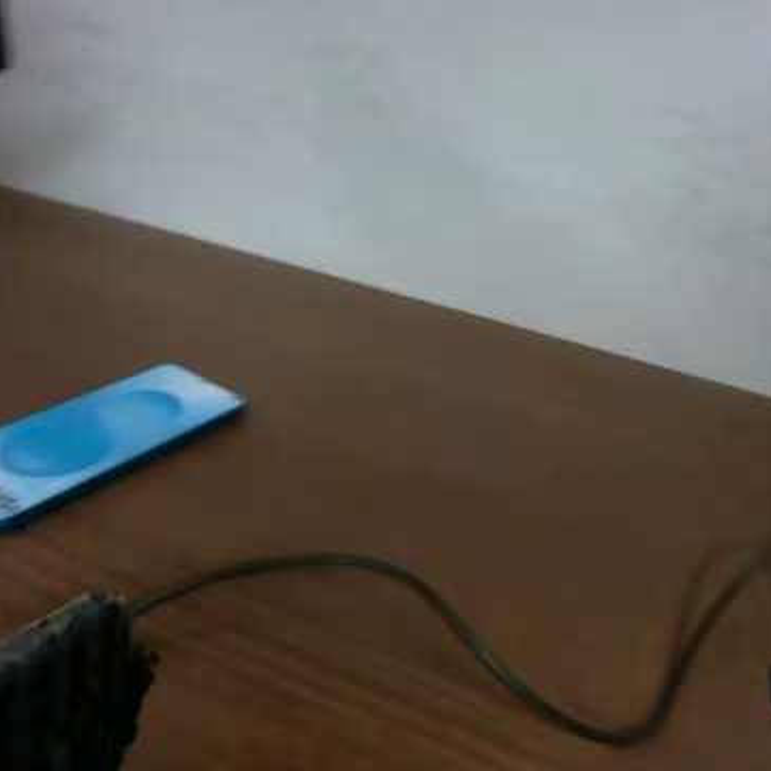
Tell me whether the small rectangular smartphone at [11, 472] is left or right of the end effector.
Left, I think.
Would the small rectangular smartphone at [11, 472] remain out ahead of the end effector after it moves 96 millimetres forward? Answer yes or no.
Yes.
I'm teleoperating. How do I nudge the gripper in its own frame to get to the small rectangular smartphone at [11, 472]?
Move 229 millimetres left, 111 millimetres down and 220 millimetres forward.
